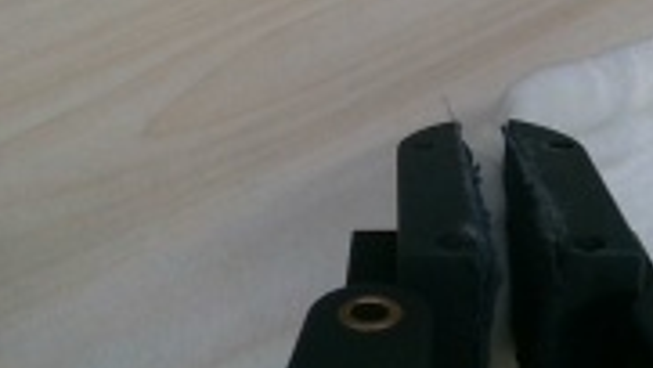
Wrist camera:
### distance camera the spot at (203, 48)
174 millimetres.

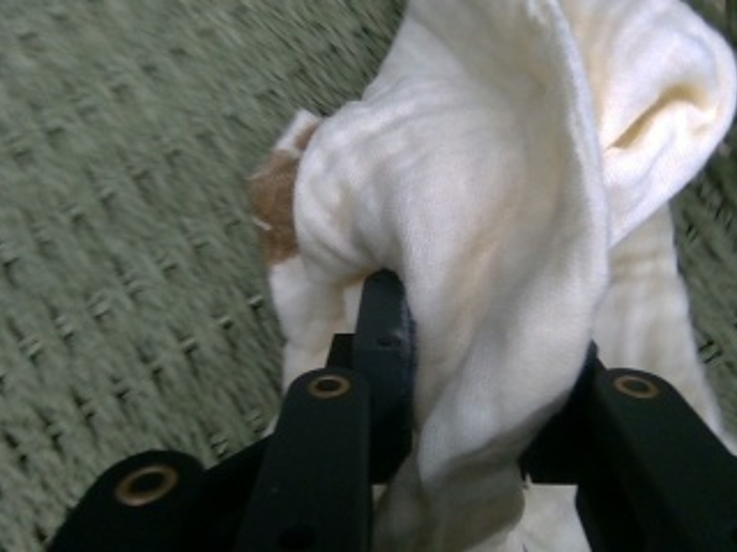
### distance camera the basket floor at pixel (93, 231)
148 millimetres.

